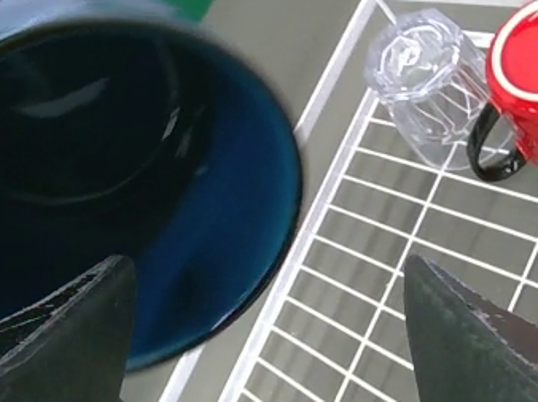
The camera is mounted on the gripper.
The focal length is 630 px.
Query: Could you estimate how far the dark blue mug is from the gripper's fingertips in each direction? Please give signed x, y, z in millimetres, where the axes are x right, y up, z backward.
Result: (-61, 37, -40)
